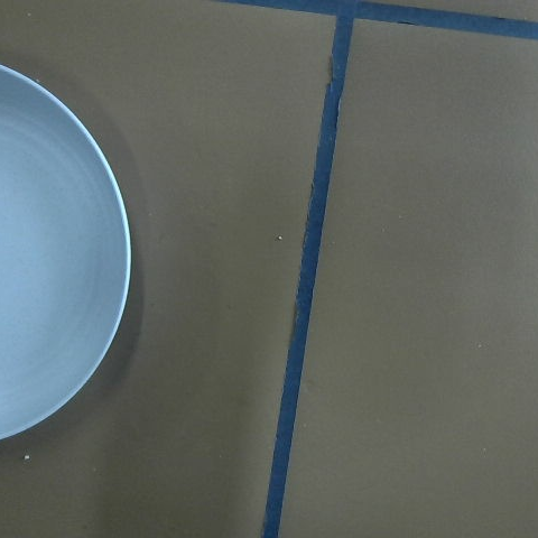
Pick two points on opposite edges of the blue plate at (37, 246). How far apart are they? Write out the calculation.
Real span ≈ 19.5 cm
Edges: (36, 84), (36, 423)
Span in pixels = 423 - 84 = 339 px
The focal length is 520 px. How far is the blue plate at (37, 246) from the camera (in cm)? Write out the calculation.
Distance from the camera = focal length * real span / span in pixels = 520 * 19.5 / 339 = 29.9 cm
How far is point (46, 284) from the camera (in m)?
0.318
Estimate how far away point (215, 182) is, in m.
0.316
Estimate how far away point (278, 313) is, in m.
0.319
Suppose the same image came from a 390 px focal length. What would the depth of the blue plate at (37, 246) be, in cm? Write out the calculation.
Distance from the camera = focal length * real span / span in pixels = 390 * 19.5 / 339 = 22.4 cm
